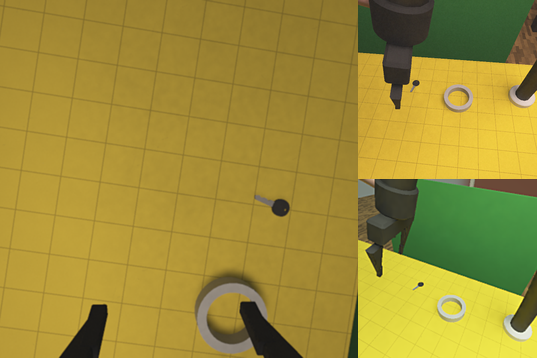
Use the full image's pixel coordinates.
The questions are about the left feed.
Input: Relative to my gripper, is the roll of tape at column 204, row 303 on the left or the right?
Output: right
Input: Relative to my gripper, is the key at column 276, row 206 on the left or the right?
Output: right
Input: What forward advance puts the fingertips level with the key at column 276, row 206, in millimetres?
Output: about 253 millimetres
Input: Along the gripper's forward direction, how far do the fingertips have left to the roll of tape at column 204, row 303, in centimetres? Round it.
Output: about 19 centimetres
